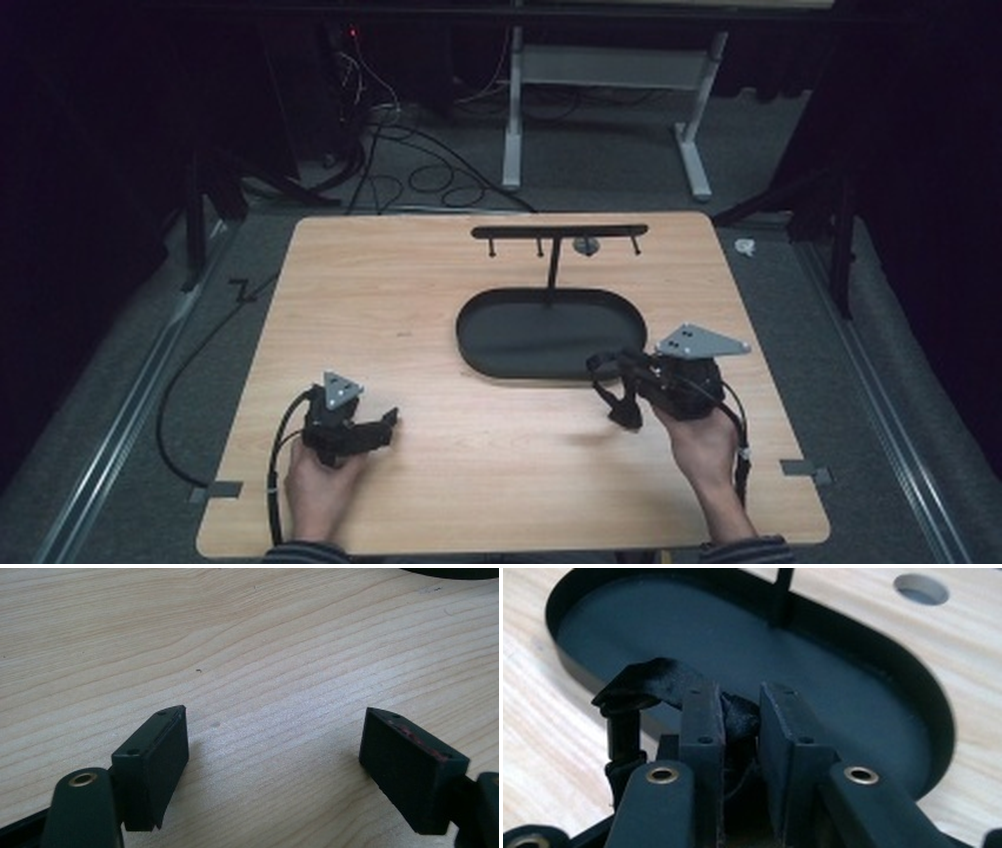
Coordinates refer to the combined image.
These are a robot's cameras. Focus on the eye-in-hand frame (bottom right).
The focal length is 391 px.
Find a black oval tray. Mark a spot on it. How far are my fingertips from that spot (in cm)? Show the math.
Where the fingertips would meet: pixel (737, 730), depth ≈ 11.2 cm
Black oval tray: pixel (900, 665), depth ≈ 26.8 cm
Forward = object depth − fingertip depth = 26.8 − 11.2 = 15.6 cm
Right of the fingertips ≈ 12.5 cm
Down from the fingertips ≈ -3.3 cm
Total distance = √(forward² + right² + down²) = √(15.6² + 12.5² + (-3.3)²) = 20.3 cm
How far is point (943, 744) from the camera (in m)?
0.229
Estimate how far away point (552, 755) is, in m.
0.238
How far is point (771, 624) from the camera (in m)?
0.313
